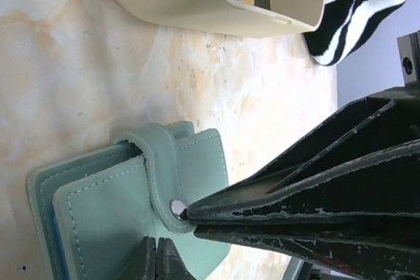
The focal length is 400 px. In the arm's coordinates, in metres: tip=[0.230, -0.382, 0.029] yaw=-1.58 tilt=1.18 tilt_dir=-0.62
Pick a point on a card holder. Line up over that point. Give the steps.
Card holder: at (100, 223)
Where the gripper would land: (156, 247)
Error right in the picture ≈ -0.027 m
Error up in the picture ≈ 0.010 m
Picture right, in the arm's axes = (cos(yaw), sin(yaw)) = (cos(-1.58), sin(-1.58)) = (-0.009, -1.000)
Picture up, in the arm's axes = (-sin(yaw), cos(yaw)) = (1.000, -0.009)
Move = error right · picture right + error up · picture up = -0.027 · (-0.009, -1.000) + 0.010 · (1.000, -0.009) = (0.010, 0.027) m
New position = tip + move = (0.230, -0.382) + (0.010, 0.027) = (0.240, -0.355) m
Length of the move = √(0.010² + 0.027²) = 0.029 m
Lined up already (within 0.02 m)? 0.029 ≥ 0.02, so no
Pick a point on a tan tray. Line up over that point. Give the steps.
Tan tray: at (192, 12)
Where the gripper would land: (156, 247)
Error right in the picture ≈ 0.003 m
Error up in the picture ≈ 0.086 m
Picture right, in the arm's axes = (cos(yaw), sin(yaw)) = (cos(-1.58), sin(-1.58)) = (-0.009, -1.000)
Picture up, in the arm's axes = (-sin(yaw), cos(yaw)) = (1.000, -0.009)
Move = error right · picture right + error up · picture up = 0.003 · (-0.009, -1.000) + 0.086 · (1.000, -0.009) = (0.086, -0.004) m
New position = tip + move = (0.230, -0.382) + (0.086, -0.004) = (0.316, -0.386) m
Length of the move = √(0.086² + (-0.004)²) = 0.086 m
Lined up already (within 0.02 m)? 0.086 ≥ 0.02, so no
